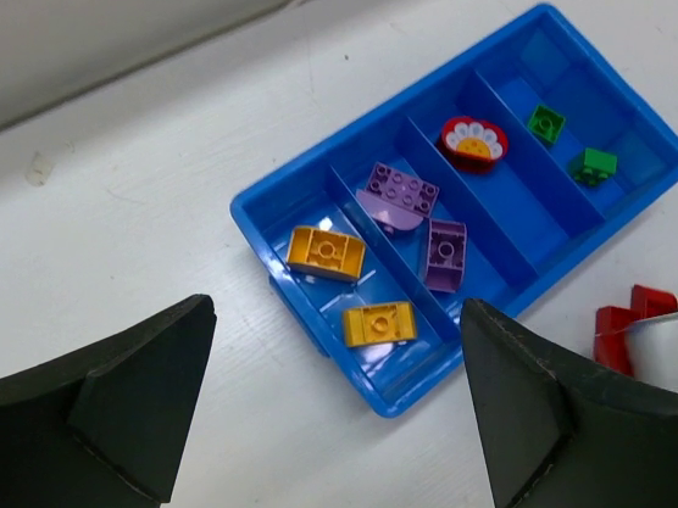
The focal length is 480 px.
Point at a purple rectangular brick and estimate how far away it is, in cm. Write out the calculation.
Position in the image: (446, 246)
Endpoints: (442, 290), (449, 222)
Span in the image = √((449 - 442)² + (290 - 222)²) = 68 px
True span ≈ 5.9 cm
Distance from the camera = focal length × true span / span in the image = 480 × 5.9 / 68 = 41.6 cm
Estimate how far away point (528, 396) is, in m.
0.09
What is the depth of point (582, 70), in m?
0.44
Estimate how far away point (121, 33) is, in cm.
44.3
